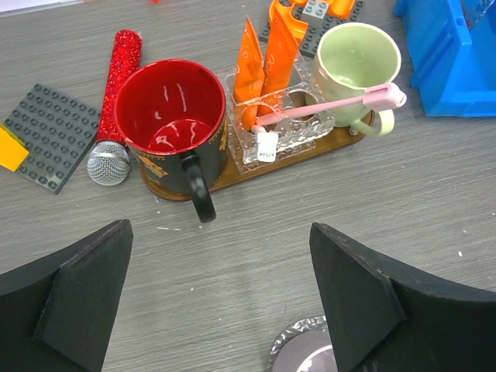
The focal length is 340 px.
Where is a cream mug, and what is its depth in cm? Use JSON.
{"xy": [356, 65], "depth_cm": 40.8}
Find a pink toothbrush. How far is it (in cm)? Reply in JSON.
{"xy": [384, 97], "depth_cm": 26.6}
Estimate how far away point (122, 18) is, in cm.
53.3
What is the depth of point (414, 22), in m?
0.468
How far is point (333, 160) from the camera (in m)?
0.433
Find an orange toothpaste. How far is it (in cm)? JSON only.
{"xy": [249, 77], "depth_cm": 31.6}
